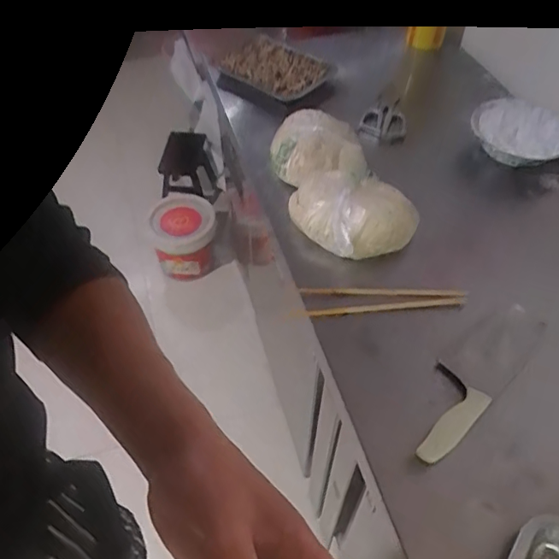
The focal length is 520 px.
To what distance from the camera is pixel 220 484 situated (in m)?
0.283

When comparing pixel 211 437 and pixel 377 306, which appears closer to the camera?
pixel 211 437

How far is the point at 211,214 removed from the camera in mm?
1666

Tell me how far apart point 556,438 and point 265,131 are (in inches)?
28.76

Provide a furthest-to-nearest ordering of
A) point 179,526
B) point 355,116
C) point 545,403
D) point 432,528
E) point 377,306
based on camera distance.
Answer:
1. point 355,116
2. point 545,403
3. point 377,306
4. point 432,528
5. point 179,526

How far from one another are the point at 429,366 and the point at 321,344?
0.470 feet

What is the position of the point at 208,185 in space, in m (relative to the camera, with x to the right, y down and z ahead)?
(-0.265, -0.348, 1.932)

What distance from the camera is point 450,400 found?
25.40 inches

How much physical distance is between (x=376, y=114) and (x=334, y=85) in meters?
0.135

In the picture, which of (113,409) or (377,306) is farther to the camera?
(377,306)

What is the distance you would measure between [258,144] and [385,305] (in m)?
0.393

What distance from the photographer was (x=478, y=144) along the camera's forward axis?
0.876 meters

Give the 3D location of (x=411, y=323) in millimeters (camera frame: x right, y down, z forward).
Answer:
(182, 61, 715)

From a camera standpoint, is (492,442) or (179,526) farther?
(492,442)

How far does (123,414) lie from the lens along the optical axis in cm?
36.4

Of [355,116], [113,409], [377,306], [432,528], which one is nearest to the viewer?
[113,409]

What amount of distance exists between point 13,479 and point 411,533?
1.551 ft

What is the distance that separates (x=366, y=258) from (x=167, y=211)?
102.9 cm

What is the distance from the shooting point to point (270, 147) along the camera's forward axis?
0.909 m

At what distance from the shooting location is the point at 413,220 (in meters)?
0.756

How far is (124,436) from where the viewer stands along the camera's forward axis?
359 mm

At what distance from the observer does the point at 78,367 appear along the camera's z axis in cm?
40.0

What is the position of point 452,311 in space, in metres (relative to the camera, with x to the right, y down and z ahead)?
(0.235, 0.043, 0.705)
